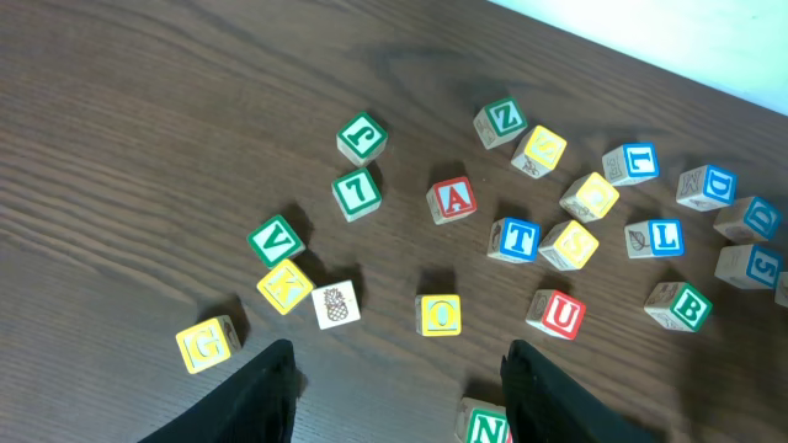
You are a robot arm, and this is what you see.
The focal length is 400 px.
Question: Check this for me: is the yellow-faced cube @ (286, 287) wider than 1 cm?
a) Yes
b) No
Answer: a

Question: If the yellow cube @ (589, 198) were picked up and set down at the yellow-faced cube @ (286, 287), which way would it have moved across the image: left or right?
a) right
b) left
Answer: b

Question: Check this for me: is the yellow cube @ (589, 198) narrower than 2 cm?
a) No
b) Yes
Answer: a

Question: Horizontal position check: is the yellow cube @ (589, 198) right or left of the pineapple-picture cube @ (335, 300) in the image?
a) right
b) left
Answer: a

